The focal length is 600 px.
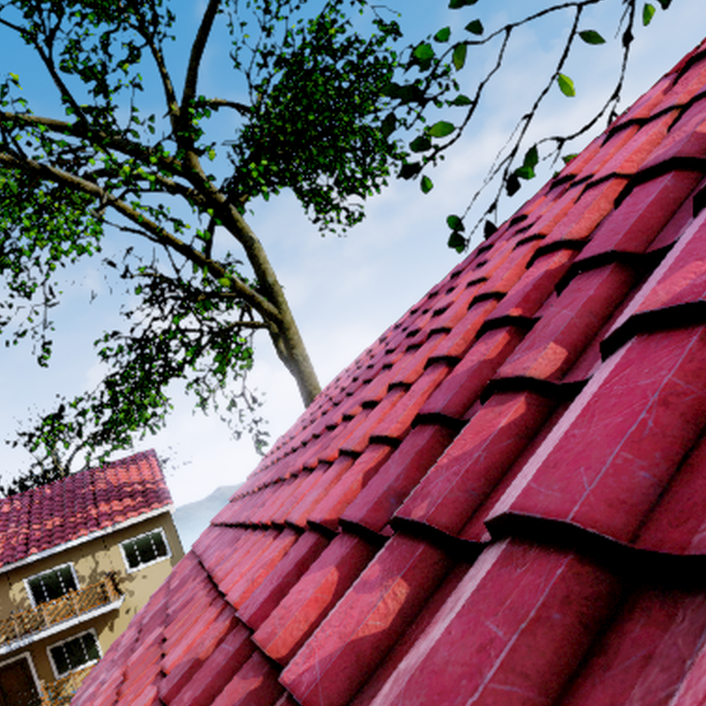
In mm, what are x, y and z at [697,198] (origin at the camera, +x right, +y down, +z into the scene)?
(821, -358, 1516)

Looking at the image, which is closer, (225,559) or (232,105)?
(225,559)

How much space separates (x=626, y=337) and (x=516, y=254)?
6.41 ft

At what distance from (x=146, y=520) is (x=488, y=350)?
26.8m

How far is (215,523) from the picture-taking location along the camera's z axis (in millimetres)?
8698

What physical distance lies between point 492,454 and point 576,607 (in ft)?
2.16

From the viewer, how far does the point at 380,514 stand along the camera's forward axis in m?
1.91

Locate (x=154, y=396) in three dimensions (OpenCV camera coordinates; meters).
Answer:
(-8.36, 1.93, 24.59)

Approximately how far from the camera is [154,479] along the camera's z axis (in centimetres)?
2825

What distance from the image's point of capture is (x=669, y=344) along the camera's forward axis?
1.10 meters

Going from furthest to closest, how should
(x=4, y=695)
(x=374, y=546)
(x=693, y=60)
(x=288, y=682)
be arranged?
(x=4, y=695), (x=693, y=60), (x=374, y=546), (x=288, y=682)

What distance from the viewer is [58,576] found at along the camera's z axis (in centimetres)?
2435

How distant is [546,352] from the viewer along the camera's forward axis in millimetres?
1628

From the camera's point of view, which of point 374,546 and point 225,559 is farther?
point 225,559

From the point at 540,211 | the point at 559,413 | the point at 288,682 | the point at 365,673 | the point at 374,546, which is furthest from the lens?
the point at 540,211

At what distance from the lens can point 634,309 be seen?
4.09 feet

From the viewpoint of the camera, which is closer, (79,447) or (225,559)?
(225,559)

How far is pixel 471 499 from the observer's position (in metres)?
1.41

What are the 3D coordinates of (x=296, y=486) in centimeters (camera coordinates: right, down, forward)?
(-40, 93, 402)

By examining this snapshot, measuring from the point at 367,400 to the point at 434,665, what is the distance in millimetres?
2966

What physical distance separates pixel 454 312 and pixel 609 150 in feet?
3.88

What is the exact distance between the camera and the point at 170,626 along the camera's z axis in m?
4.04

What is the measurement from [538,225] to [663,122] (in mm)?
689
